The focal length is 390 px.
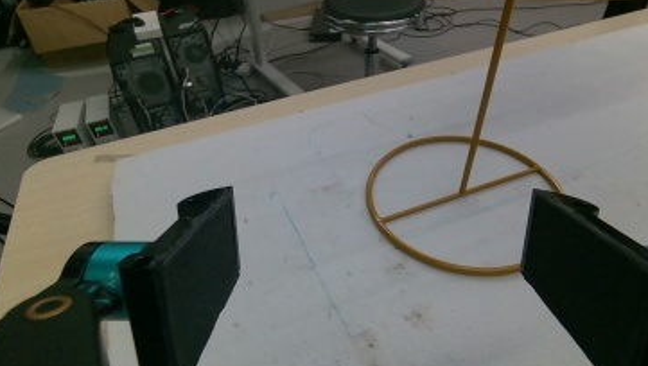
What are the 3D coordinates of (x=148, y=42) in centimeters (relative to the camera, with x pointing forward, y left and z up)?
(141.2, 61.9, 49.7)

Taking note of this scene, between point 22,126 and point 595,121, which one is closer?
point 595,121

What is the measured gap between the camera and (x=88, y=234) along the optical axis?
1.139 feet

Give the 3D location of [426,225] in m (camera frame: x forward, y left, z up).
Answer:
(0.301, -0.080, -0.033)

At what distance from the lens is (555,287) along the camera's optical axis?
8.6cm

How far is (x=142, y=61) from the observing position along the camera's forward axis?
4.381 ft

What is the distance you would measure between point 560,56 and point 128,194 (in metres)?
0.543

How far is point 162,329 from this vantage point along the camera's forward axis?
0.069 meters

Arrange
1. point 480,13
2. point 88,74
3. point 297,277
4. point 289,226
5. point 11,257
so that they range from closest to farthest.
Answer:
point 297,277
point 289,226
point 11,257
point 88,74
point 480,13

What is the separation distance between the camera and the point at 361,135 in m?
0.398

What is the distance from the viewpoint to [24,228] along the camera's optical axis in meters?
0.360

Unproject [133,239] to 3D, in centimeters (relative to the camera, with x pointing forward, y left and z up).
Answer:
(31.6, 15.1, -4.5)

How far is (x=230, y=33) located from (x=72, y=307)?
2551 mm

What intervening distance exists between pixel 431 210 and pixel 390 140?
0.333ft

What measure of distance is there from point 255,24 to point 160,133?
4.730 ft

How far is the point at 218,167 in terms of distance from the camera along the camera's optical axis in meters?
0.375

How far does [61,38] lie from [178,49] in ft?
3.488

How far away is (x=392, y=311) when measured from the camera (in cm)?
24.9

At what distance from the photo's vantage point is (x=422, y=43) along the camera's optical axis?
2.122 metres

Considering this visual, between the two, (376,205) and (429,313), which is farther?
(376,205)

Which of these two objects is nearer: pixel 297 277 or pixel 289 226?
pixel 297 277

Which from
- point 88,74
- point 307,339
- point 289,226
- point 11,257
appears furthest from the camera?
point 88,74

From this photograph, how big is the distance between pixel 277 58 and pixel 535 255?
216.8cm
